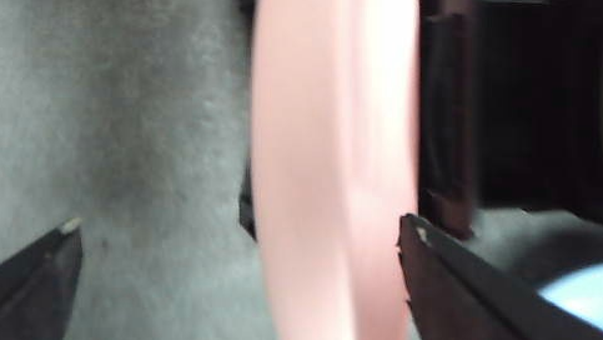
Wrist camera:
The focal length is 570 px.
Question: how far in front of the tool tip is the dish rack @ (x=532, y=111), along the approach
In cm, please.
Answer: About 17.3 cm along the axis.

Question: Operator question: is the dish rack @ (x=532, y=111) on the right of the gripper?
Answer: yes

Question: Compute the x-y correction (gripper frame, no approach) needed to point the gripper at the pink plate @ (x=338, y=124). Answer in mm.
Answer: It's 20 mm to the right and 22 mm up in the gripper's frame.

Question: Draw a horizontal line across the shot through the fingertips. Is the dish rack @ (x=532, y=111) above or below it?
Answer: In the shot, the dish rack @ (x=532, y=111) is above the fingertips.

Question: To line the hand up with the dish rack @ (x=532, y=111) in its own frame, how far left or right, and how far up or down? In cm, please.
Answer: Aligning the claw with the dish rack @ (x=532, y=111) in gripper coordinates takes 15.2 cm to the right and 4.1 cm down.

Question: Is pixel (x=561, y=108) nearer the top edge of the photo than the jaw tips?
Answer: Yes.

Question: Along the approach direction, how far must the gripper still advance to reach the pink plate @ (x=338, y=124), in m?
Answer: Around 0.009 m forward.

